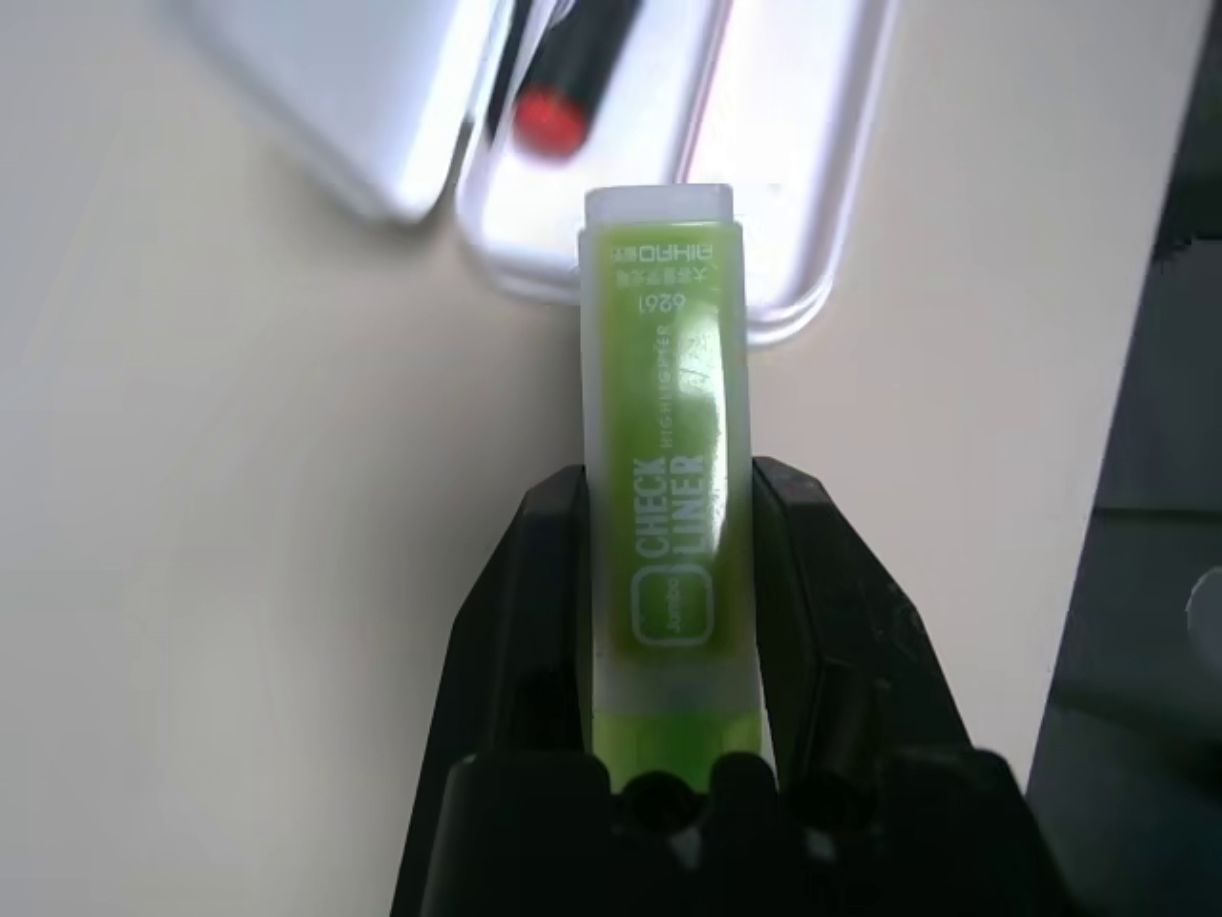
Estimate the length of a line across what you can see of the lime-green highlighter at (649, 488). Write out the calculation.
Actual size ≈ 2.4 cm
Edges: (591, 490), (749, 486)
Size in pixels = √((749 - 591)² + (490 - 486)²) = 158 px
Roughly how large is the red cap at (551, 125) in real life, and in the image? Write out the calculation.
Actual size ≈ 1.7 cm
Edges: (514, 113), (584, 136)
Size in pixels = √((584 - 514)² + (136 - 113)²) = 74 px
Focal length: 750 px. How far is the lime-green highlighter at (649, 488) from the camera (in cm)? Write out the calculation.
Distance = focal length · actual size / size in pixels = 750 · 2.4 / 158 = 11.4 cm
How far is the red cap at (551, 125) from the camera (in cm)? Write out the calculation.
Distance = focal length · actual size / size in pixels = 750 · 1.7 / 74 = 17.2 cm
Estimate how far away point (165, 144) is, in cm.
18.2
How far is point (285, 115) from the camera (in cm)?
12.0
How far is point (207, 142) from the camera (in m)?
0.182
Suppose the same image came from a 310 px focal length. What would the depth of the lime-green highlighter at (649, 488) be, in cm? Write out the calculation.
Distance = focal length · actual size / size in pixels = 310 · 2.4 / 158 = 4.7 cm
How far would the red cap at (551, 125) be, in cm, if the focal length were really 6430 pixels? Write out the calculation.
Distance = focal length · actual size / size in pixels = 6430 · 1.7 / 74 = 147.7 cm
